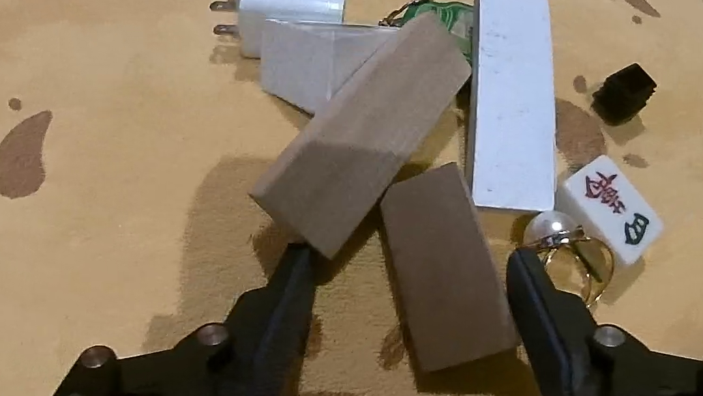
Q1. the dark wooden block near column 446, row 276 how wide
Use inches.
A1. 1.2 in

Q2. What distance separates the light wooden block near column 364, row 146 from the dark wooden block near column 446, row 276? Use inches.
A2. 1.8 in

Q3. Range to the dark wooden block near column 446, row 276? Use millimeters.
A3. 116 mm

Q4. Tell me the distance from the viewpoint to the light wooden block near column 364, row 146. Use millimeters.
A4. 127 mm

